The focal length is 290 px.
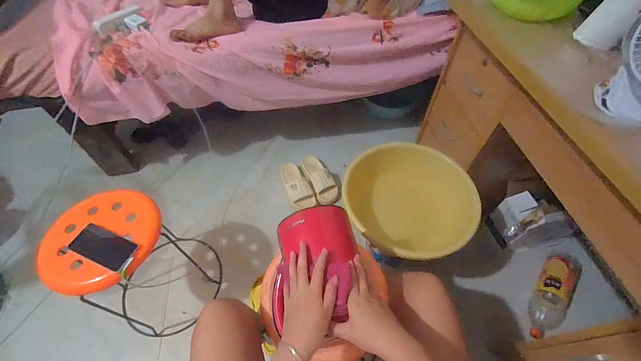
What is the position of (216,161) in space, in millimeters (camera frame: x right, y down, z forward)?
(-503, -91, 1377)

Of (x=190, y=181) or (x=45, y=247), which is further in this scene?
(x=190, y=181)

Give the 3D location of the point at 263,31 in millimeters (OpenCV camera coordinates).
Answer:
(-204, -533, 1022)

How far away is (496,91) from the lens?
2.396 ft

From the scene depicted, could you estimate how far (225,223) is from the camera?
3.995 feet

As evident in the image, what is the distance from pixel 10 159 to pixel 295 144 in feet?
3.997

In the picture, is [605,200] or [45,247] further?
[45,247]

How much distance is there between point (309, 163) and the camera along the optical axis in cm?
129.4

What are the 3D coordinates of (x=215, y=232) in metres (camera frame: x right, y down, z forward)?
(-0.433, 0.215, 1.180)

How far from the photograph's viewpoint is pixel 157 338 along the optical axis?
3.116ft

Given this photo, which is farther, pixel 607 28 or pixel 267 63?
pixel 267 63

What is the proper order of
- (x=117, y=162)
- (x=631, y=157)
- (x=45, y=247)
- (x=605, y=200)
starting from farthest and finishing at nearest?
(x=117, y=162), (x=45, y=247), (x=605, y=200), (x=631, y=157)

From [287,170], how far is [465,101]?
751 millimetres

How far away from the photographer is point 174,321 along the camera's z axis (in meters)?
0.991

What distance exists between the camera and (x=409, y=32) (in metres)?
1.018

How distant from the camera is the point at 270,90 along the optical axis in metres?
1.126

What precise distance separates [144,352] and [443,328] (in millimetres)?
941

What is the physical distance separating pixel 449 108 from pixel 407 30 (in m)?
0.318

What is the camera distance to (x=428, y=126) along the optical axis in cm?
112.4

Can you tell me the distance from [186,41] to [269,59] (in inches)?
11.04

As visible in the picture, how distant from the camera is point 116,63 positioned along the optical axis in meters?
0.934

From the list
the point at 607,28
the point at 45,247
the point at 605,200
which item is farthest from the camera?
the point at 45,247

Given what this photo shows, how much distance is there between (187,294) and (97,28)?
0.964 metres
